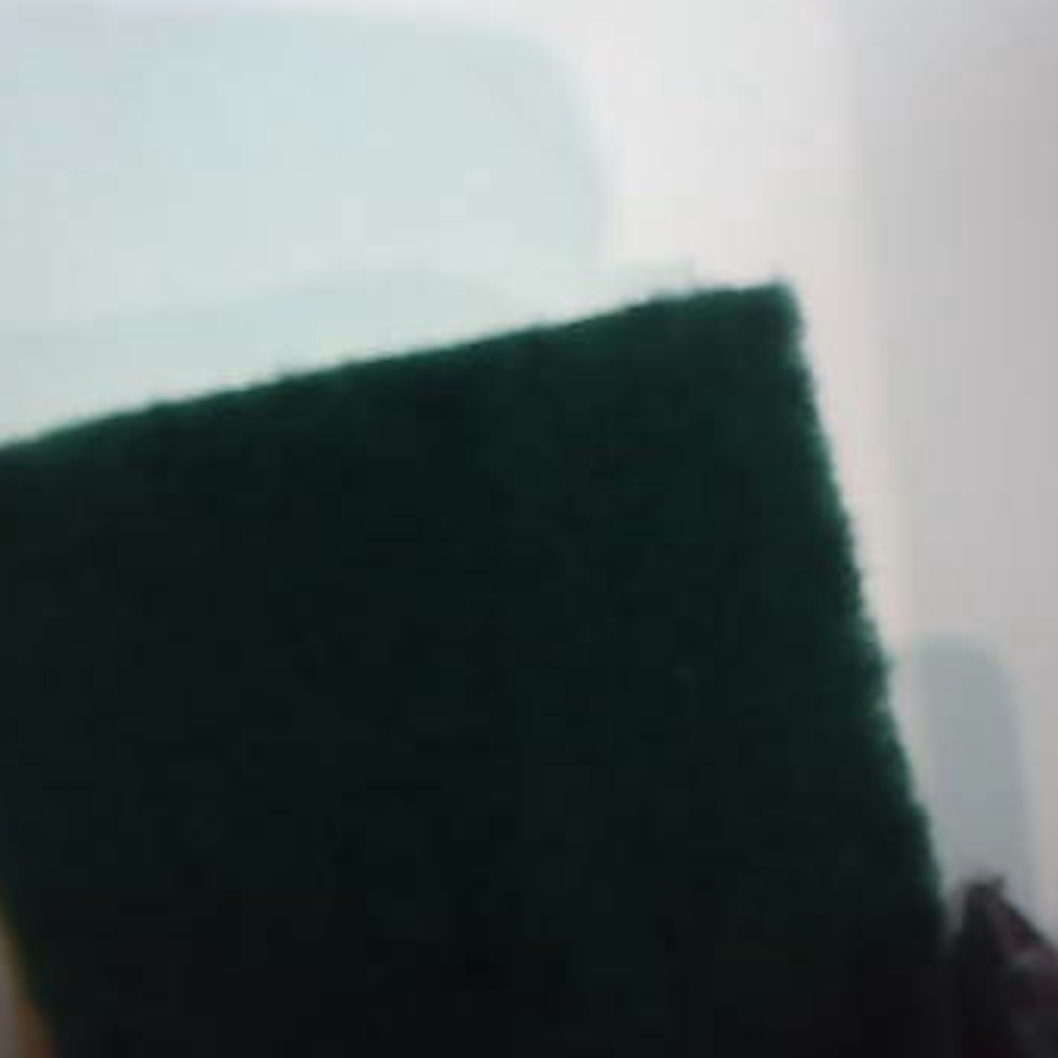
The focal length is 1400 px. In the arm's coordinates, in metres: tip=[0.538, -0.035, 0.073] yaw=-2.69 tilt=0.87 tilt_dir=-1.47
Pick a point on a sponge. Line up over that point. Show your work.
Sponge: pixel (414, 712)
Where the gripper would land: (403, 937)
Offset right in the image ≈ -0.002 m
Offset up in the image ≈ 0.014 m
Image right, in the arm's axes = (cos(yaw), sin(yaw)) = (cos(-2.69), sin(-2.69)) = (-0.900, -0.436)
Image up, in the arm's axes = (-sin(yaw), cos(yaw)) = (0.436, -0.900)
Move = offset right · image right + offset up · image up = -0.002 · (-0.900, -0.436) + 0.014 · (0.436, -0.900) = (0.008, -0.012) m
Goal = tip + move = (0.538, -0.035) + (0.008, -0.012) = (0.546, -0.047) m
Distance to move = √(0.008² + (-0.012)²) = 0.014 m
Lined up already (within 0.02 m)? 0.014 < 0.02, so yes
